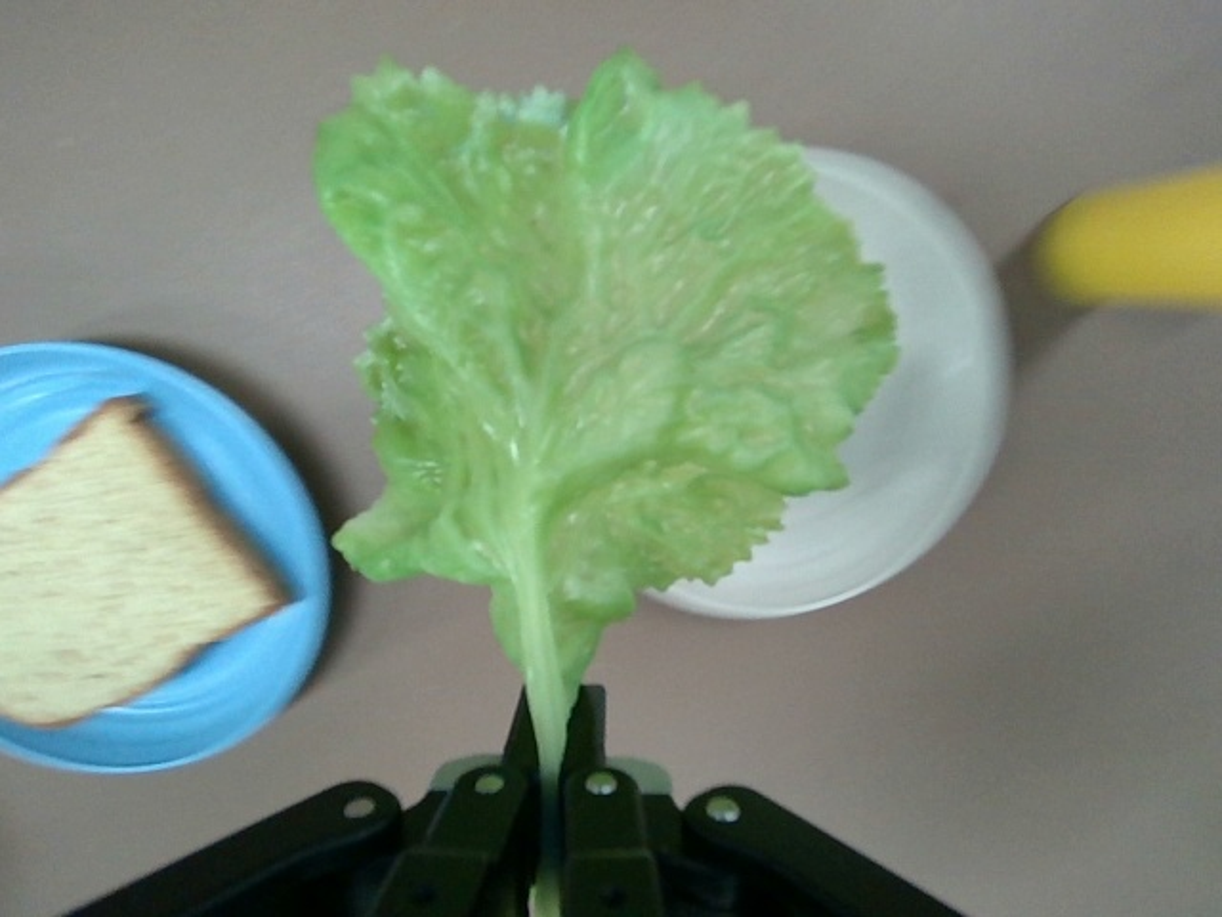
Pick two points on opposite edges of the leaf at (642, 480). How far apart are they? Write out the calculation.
Actual span ≈ 9.3 cm
Edges: (382, 494), (845, 470)
Span in pixels = √((845 − 382)² + (494 − 470)²) = 464 px
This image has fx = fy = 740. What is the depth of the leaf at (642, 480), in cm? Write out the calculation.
Depth = focal length × actual span ÷ span in pixels = 740 × 9.3 ÷ 464 = 14.8 cm
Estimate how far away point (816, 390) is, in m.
0.140
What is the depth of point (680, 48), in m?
0.314
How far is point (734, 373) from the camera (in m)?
0.138
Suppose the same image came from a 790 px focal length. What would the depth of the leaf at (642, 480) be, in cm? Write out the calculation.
Depth = focal length × actual span ÷ span in pixels = 790 × 9.3 ÷ 464 = 15.8 cm
